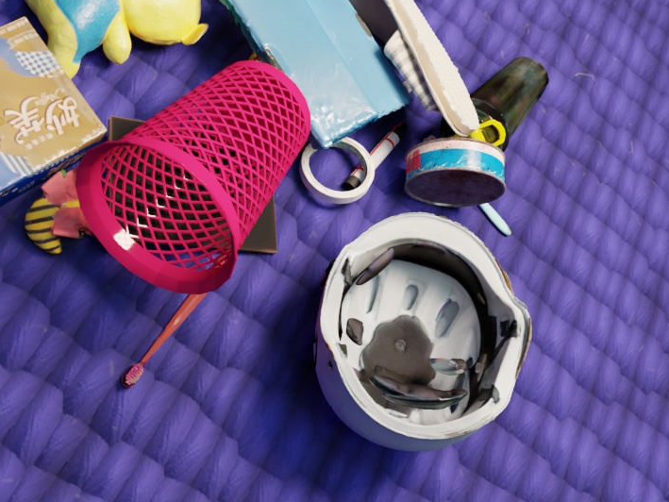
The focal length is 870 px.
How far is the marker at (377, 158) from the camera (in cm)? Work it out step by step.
Edges: (406, 124), (342, 190)
True span across the line of sight ~ 12.1 cm
Apparent span = sqrt((406 - 342)**2 + (190 - 124)**2) = 92 px
Distance = focal length * true span / apparent span = 870 * 12.1 / 92 = 114.4 cm
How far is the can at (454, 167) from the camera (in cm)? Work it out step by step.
Edges: (405, 172), (505, 172)
True span across the line of sight ~ 12.9 cm
Apparent span = 505 - 405 = 100 px
Distance = focal length * true span / apparent span = 870 * 12.9 / 100 = 112.2 cm
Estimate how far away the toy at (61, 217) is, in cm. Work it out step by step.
Edges: (44, 183), (60, 253)
True span across the line of sight ~ 7.7 cm
Apparent span = sqrt((60 - 44)**2 + (253 - 183)**2) = 72 px
Distance = focal length * true span / apparent span = 870 * 7.7 / 72 = 93.0 cm
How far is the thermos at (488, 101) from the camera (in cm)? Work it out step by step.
Edges: (446, 137), (530, 57)
True span across the line of sight ~ 16.1 cm
Apparent span = sqrt((530 - 446)**2 + (137 - 57)**2) = 116 px
Distance = focal length * true span / apparent span = 870 * 16.1 / 116 = 120.8 cm
